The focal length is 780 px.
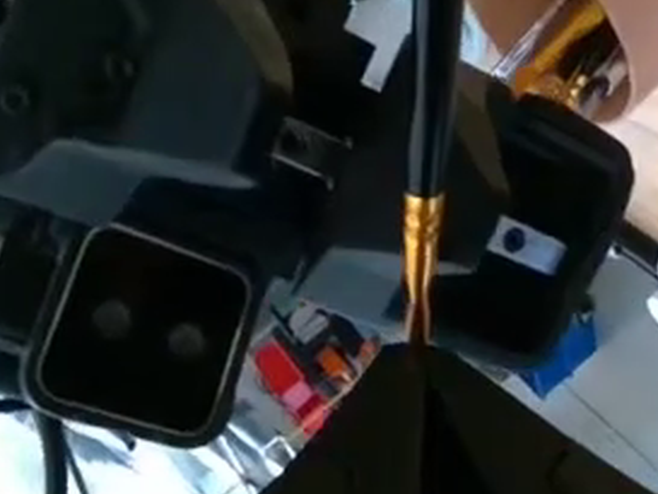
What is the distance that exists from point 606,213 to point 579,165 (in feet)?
0.045

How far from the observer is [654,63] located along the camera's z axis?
0.208 metres

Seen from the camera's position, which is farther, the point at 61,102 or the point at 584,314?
the point at 584,314

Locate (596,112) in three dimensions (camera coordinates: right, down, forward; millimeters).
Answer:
(79, -40, 229)

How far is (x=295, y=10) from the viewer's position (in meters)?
0.179

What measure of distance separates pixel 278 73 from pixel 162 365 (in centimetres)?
10.8

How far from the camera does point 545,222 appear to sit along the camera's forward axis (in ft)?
0.635

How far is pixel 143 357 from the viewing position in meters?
0.190

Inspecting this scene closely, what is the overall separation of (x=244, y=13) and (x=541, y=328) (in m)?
0.120

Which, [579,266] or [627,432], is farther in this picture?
[627,432]

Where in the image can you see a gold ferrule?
(420, 259)

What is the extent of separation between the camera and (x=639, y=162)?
1.704 feet

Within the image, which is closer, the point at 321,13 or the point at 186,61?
the point at 186,61

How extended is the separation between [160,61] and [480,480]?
0.085 m

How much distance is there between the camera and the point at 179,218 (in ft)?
0.607

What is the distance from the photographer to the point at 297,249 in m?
0.189

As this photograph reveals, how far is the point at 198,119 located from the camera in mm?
111

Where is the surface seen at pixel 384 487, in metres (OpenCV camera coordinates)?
(0.005, 0.021, 0.066)
